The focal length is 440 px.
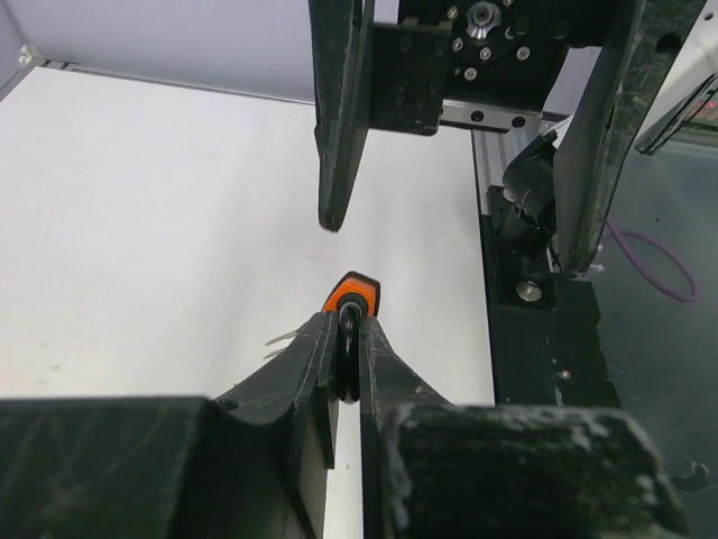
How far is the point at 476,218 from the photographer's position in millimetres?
602

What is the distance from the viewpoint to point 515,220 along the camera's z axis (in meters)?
0.53

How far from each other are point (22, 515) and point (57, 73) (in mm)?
867

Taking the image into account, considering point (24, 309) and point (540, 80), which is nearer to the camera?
point (540, 80)

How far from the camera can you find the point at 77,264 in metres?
0.49

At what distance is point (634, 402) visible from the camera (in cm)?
46.8

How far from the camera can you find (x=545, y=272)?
54.9 cm

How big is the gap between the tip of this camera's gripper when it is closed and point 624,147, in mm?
113

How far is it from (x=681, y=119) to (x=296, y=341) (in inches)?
32.17

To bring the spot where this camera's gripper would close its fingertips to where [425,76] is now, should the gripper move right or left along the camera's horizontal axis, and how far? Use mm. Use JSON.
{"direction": "right", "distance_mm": 32}

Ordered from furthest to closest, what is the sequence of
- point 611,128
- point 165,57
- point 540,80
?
point 165,57, point 540,80, point 611,128

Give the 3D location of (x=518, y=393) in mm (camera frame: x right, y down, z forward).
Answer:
(163, 125, 459)

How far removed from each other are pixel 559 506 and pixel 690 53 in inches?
18.89

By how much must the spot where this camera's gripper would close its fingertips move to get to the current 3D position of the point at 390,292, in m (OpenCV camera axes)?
(0.036, 0.006, 0.366)

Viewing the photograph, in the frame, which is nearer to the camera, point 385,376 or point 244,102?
point 385,376

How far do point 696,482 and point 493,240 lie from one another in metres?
0.33

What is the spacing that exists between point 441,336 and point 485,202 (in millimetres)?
229

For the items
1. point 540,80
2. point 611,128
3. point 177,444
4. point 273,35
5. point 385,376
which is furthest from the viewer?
point 273,35

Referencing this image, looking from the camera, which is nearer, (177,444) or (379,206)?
(177,444)

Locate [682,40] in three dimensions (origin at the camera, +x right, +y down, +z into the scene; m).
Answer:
(0.107, -0.078, 0.146)

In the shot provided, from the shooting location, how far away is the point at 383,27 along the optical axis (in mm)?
185

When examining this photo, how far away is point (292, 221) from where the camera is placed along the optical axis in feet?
1.84

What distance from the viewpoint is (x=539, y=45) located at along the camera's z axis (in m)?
0.18

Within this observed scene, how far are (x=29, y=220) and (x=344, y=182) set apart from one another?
0.53m

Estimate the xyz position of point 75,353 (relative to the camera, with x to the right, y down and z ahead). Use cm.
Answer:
(-28.7, 7.9, 43.3)

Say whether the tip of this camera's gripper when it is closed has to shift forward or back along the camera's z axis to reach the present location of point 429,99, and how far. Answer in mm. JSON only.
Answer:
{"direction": "forward", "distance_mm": 54}

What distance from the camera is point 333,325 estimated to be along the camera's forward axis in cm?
12.9
